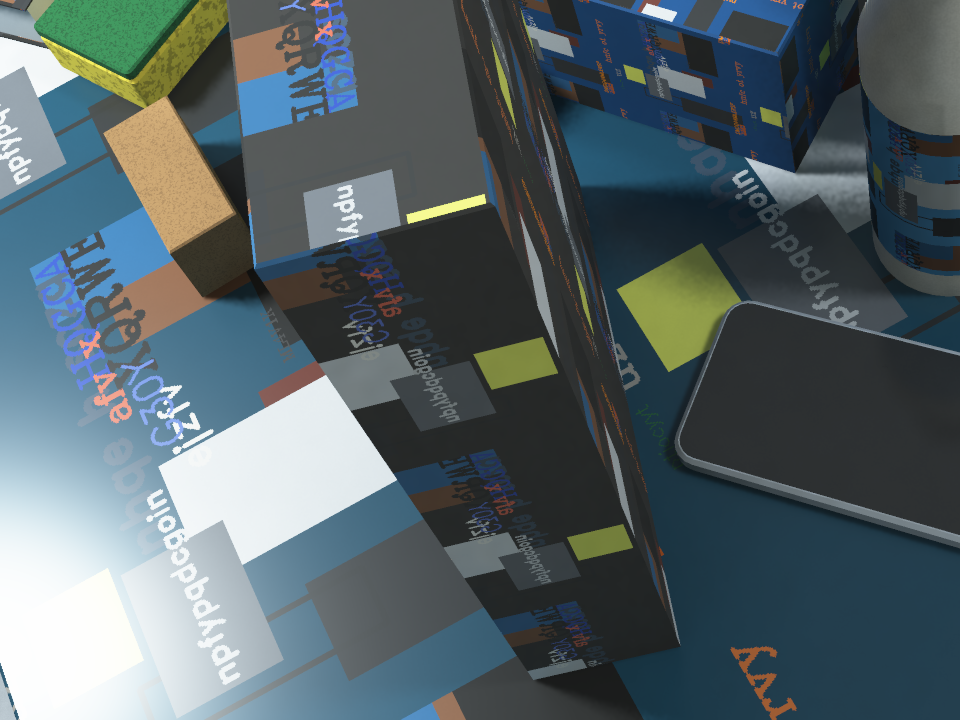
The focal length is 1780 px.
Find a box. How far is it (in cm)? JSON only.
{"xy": [183, 196], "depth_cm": 69.6}
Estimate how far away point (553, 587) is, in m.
0.541
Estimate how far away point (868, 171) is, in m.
0.613
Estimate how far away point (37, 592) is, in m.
0.672
